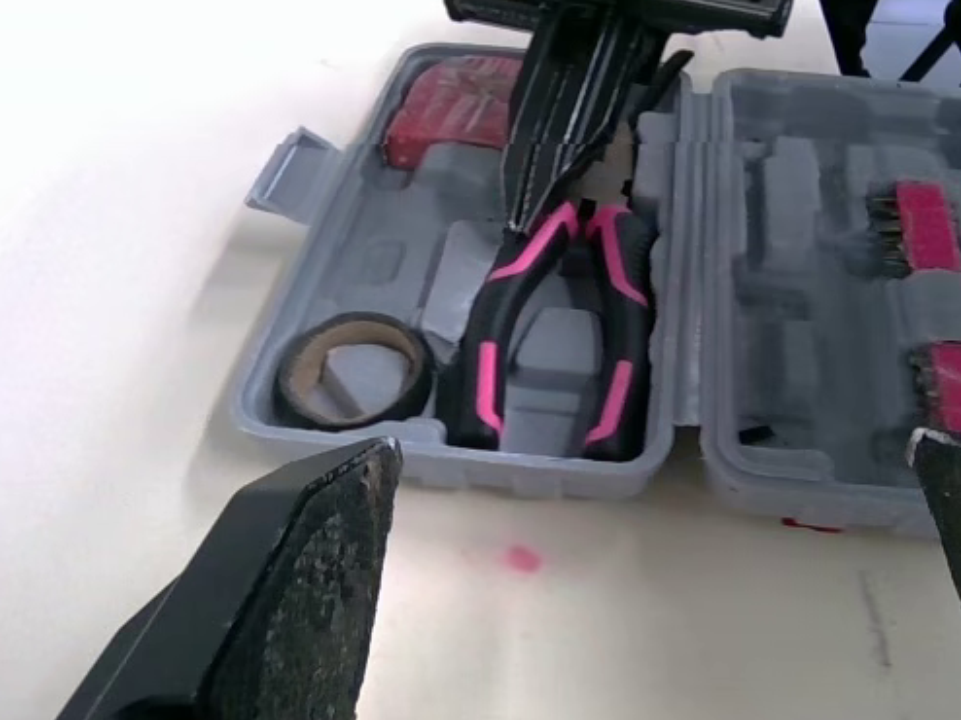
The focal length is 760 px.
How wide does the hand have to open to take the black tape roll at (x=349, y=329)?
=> 1.6 inches
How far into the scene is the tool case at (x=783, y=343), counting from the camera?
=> 8.9 inches
